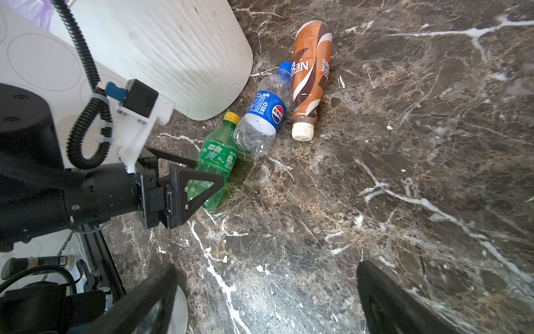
To line the gripper up with the brown-wrapped bottle at (310, 72), it needs to move 6.6 centimeters to the right.
The up/down offset of the brown-wrapped bottle at (310, 72) from the tool axis, in the end effector's frame, is 7.8 centimeters up.
In the pointing direction, the distance still to close between the jaws and the brown-wrapped bottle at (310, 72) is 23.3 centimeters.
